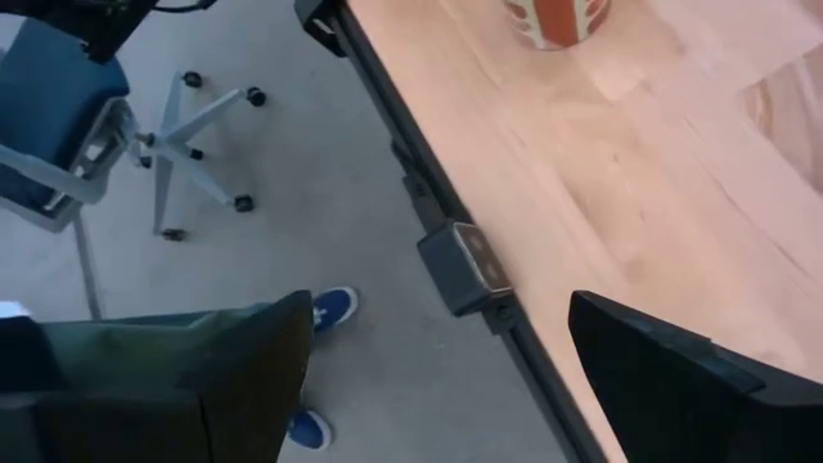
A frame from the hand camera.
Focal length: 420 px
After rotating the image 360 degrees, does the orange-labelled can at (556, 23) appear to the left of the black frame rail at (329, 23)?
No.
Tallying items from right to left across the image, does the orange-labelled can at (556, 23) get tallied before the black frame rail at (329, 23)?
Yes.
